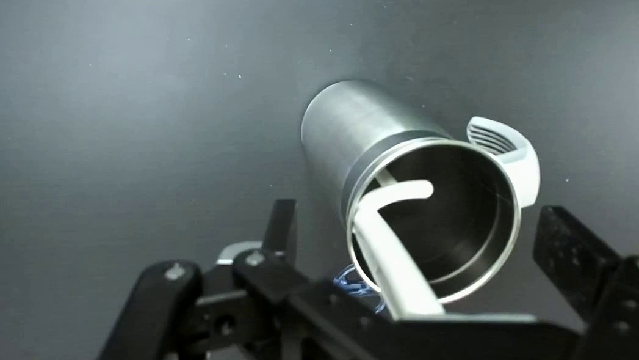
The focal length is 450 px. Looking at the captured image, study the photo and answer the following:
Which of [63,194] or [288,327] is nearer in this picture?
[288,327]

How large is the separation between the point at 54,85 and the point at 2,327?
9.67 inches

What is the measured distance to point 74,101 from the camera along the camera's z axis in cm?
39.4

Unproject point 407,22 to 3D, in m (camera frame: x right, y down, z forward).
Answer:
(0.081, -0.143, 0.402)

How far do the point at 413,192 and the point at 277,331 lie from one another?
0.471 ft

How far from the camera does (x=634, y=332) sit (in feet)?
0.271

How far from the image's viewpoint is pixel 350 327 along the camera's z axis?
0.276 ft

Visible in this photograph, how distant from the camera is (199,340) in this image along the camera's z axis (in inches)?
4.48

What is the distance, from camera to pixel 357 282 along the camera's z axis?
0.477 metres

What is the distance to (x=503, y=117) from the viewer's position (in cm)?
43.9

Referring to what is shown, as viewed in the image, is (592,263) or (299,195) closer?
(592,263)

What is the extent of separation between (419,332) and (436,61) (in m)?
0.371

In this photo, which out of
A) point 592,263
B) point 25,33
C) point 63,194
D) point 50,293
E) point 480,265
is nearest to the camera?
point 592,263

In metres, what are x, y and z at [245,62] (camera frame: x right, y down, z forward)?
(-0.066, -0.104, 0.399)

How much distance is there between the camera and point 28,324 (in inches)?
17.81

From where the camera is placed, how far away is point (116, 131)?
0.405 m

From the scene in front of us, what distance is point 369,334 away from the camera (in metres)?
0.082

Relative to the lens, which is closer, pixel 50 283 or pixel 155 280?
pixel 155 280

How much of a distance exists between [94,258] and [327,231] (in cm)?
22.6

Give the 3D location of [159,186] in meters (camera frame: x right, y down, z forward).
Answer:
(-0.149, 0.006, 0.424)

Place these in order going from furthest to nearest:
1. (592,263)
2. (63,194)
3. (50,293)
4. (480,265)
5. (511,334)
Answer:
(50,293) > (63,194) > (480,265) > (592,263) > (511,334)

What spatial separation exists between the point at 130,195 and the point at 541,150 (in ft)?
1.338

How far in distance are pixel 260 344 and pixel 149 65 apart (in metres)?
0.336
